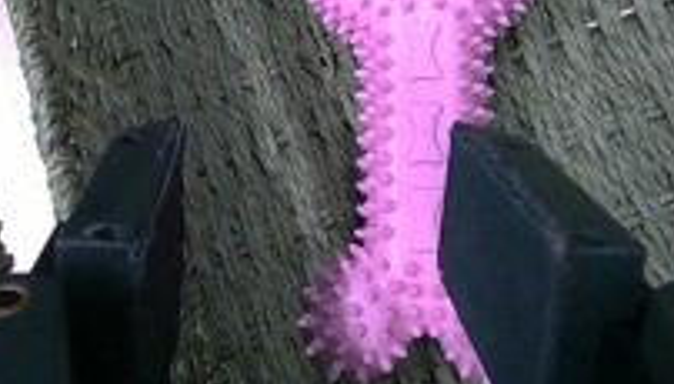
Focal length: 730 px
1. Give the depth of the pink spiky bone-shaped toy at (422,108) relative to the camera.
Approximately 17.5 centimetres.
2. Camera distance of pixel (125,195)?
Looks like 7.9 centimetres.
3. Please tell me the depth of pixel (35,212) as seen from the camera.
22.3 centimetres or so.
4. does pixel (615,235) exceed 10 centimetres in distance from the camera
No
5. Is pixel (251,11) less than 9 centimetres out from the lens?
No
